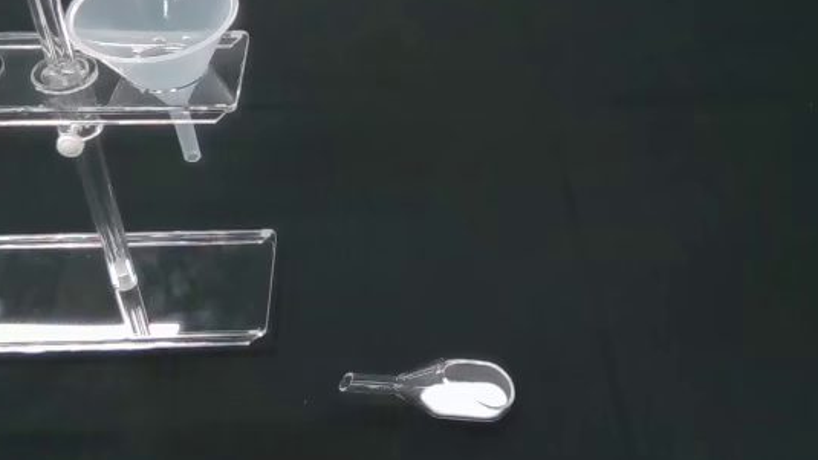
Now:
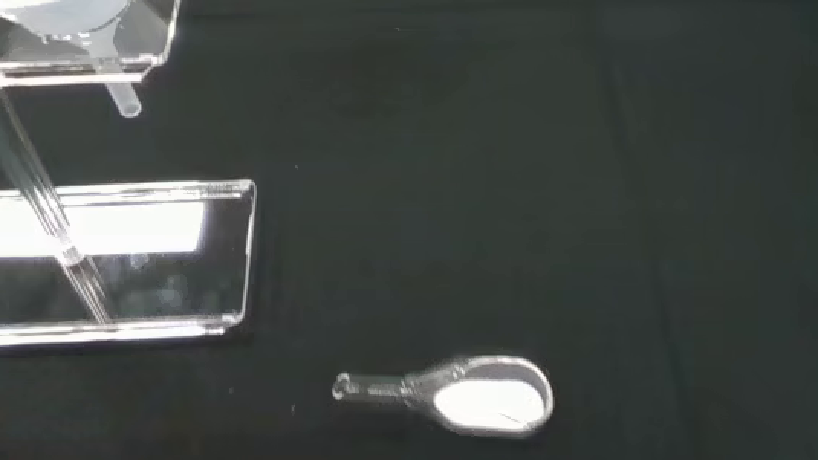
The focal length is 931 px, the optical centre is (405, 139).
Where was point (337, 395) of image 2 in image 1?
[342, 388]
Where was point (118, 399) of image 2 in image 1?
[164, 392]
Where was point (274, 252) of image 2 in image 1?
[290, 285]
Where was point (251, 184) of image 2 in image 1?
[272, 232]
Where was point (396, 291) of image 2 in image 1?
[389, 316]
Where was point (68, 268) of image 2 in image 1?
[122, 292]
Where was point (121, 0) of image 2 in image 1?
[201, 69]
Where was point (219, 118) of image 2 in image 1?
[245, 183]
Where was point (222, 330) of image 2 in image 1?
[248, 342]
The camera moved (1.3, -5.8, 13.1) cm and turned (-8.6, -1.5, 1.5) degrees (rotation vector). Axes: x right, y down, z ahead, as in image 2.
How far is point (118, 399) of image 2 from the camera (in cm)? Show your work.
Match in image 1: (164, 392)
Lens distortion: small
Corrected for the turn = (164, 392) rotated by (8.6, 1.5, -1.5) degrees = (201, 251)
Parallax in y = 251 − 399 = -148 px
Pixels from centre = 251 − 139 = 112 px
Depth = (focal length × move down − pixels from centre × move ahead) ÷ parallax = (931 × (-5.8) − 112 × 13.1) ÷ (-148) = (-5399.8 − 1467.2) ÷ (-148) = -6867 ÷ (-148) = 46.4 cm
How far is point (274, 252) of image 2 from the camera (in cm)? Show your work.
Match in image 1: (290, 285)
Lens distortion: small
Corrected for the turn = (290, 285) rotated by (8.6, 1.5, -1.5) degrees = (318, 146)
Parallax in y = 146 − 252 = -106 px
Pixels from centre = 146 − 139 = 7 px
Depth = (focal length × move down − pixels from centre × move ahead) ÷ parallax = (931 × (-5.8) − 7 × 13.1) ÷ (-106) = (-5399.8 − 91.7) ÷ (-106) = -5491.5 ÷ (-106) = 51.8 cm
